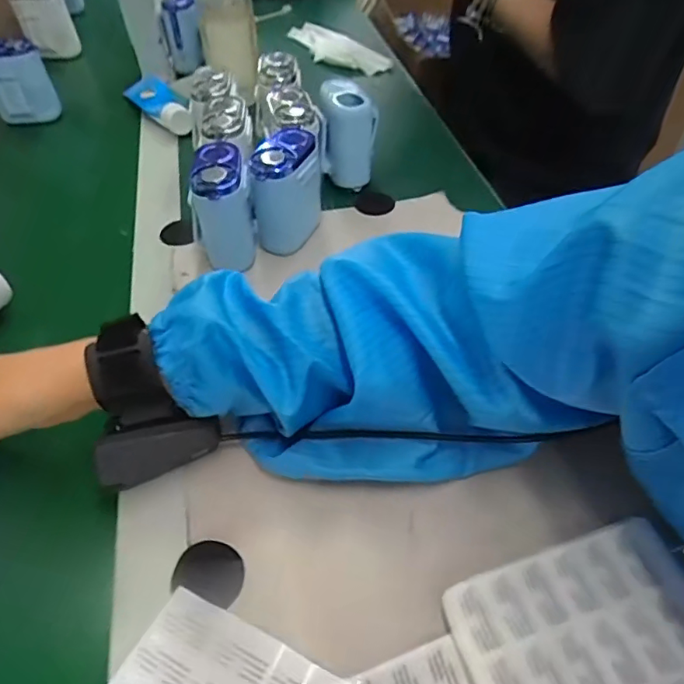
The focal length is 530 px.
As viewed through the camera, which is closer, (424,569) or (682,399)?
(682,399)

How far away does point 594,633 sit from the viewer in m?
0.251

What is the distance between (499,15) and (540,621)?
645 mm

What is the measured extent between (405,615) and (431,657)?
0.022 meters

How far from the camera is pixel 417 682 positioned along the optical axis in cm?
24.4

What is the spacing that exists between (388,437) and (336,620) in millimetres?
101

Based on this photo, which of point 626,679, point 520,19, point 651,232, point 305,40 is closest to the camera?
point 651,232

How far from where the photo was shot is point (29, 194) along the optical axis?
0.853 metres

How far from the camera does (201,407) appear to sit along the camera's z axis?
29.7 cm

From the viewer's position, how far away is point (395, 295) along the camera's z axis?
0.286 m

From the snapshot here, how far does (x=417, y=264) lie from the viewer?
32.1cm

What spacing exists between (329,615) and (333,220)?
340 mm

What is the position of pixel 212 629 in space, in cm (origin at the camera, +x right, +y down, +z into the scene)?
(-6.3, 14.1, 25.7)

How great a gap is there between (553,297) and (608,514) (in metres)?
0.144

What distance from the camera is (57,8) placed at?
0.740 meters

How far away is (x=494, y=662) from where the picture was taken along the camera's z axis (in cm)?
24.3

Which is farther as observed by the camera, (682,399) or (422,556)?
(422,556)

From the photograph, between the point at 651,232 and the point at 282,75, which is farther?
the point at 282,75

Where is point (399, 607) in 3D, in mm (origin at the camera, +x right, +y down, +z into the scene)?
(29, 135, 267)

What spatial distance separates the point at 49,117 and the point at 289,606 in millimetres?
639

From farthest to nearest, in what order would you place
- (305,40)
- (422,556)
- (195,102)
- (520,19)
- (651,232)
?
(305,40), (520,19), (195,102), (422,556), (651,232)

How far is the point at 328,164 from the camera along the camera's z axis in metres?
0.497

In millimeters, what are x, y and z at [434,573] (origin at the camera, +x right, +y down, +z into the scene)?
(49, 123, 279)
